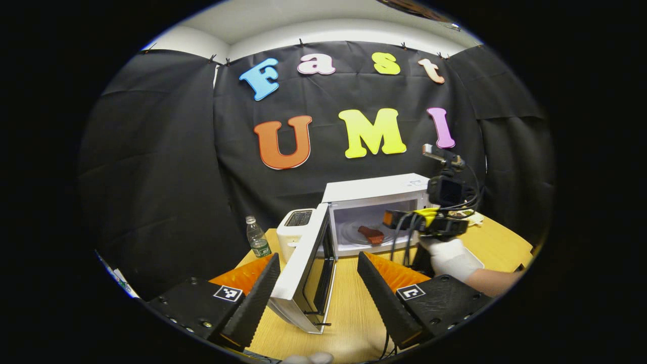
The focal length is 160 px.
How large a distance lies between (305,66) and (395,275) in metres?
1.030

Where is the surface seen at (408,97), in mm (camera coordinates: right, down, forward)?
(496, -564, 703)

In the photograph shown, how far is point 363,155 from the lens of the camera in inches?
30.16

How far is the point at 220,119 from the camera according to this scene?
26.99 inches

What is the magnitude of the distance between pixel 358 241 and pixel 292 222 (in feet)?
0.767

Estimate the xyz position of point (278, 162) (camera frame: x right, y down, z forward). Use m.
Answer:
(-0.210, -0.120, 0.753)

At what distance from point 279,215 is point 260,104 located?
2.184 ft

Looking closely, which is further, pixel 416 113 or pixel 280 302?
pixel 416 113

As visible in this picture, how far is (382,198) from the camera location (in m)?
0.403

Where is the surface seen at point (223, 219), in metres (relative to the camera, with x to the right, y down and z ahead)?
(-0.512, 0.208, 0.710)

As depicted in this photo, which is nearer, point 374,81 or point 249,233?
point 249,233

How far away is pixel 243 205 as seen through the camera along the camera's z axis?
78.4cm

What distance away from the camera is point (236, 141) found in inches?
28.19

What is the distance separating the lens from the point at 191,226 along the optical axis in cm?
56.1

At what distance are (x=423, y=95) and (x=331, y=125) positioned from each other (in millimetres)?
625

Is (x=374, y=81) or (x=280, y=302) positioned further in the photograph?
(x=374, y=81)

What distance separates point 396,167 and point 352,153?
24.4 centimetres

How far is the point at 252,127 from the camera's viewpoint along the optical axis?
0.727m

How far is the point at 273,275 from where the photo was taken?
115 millimetres

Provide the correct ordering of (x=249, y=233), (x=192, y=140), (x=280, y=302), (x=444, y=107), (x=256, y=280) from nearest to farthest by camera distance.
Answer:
(x=256, y=280), (x=280, y=302), (x=249, y=233), (x=192, y=140), (x=444, y=107)

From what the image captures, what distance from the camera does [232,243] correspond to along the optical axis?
73.4cm

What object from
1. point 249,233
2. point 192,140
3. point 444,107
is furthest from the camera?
point 444,107

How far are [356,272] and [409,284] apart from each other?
39.4 cm
